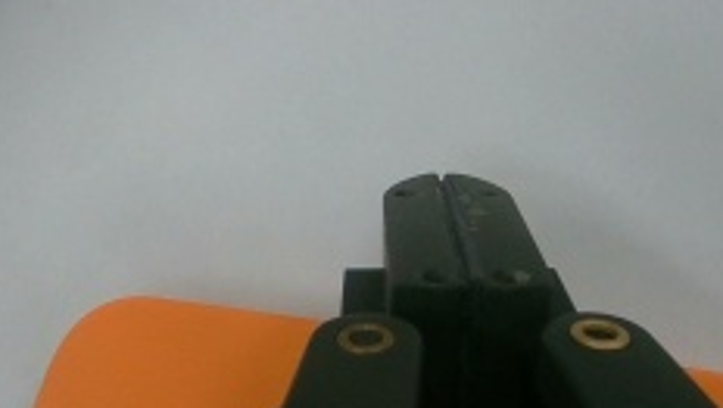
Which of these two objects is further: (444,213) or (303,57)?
(303,57)

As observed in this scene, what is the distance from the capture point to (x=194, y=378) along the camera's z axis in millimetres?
103

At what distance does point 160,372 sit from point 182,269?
0.102 ft

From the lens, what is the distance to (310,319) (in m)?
0.104

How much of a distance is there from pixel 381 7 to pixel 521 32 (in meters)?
0.032

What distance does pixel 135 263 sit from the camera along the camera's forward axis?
0.136 metres

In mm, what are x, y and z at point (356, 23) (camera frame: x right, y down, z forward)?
(-1, -39, 150)

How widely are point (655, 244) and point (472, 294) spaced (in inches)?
1.89

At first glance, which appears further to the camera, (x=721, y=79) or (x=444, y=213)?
(x=721, y=79)

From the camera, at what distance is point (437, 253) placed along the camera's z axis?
8.7 cm

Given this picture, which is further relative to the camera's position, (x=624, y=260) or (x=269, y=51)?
(x=269, y=51)

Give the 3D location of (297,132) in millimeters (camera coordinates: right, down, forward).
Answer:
(-13, -14, 141)

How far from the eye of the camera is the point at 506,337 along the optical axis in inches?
3.09

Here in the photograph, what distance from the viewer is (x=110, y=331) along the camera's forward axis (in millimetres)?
113

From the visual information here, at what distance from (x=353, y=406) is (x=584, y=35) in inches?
3.86

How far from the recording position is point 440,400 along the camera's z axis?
0.264 ft

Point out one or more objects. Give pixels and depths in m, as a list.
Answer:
- orange case (119, 390): 0.105 m

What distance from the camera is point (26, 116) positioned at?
16.4cm
